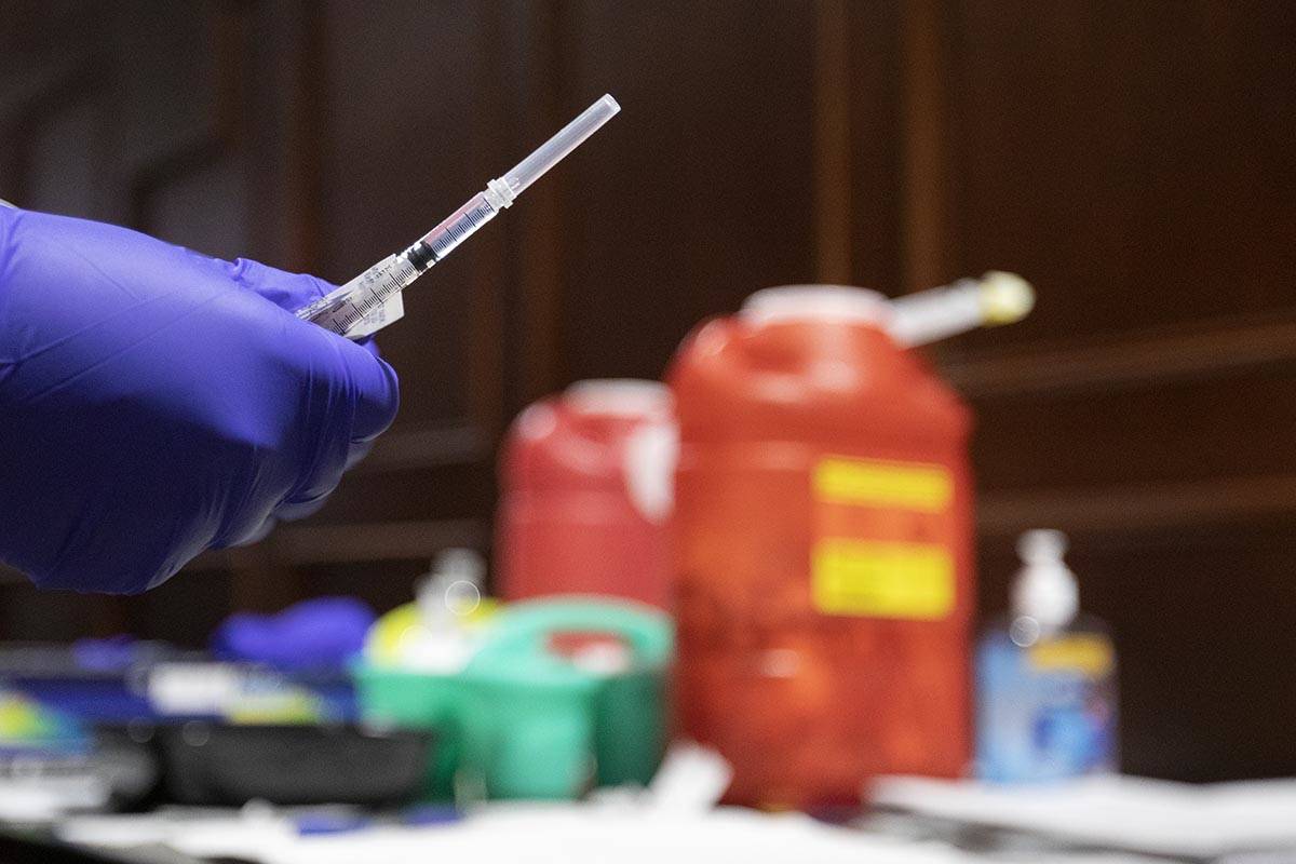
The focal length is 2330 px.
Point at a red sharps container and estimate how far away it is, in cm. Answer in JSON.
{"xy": [821, 551], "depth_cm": 137.2}
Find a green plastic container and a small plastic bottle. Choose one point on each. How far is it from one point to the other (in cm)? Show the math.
Green plastic container: pixel (538, 703), depth ≈ 140.4 cm
Small plastic bottle: pixel (1045, 676), depth ≈ 145.3 cm
Gap across the image ≈ 31.5 cm
Depth gap = 145.3 - 140.4 = 4.9 cm
Total distance = sqrt(gap across the image^2 + depth gap^2) = sqrt(31.5^2 + 4.9^2) = 31.9 cm
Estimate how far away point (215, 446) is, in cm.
103.2
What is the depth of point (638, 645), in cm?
149.3
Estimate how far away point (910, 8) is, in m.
1.75
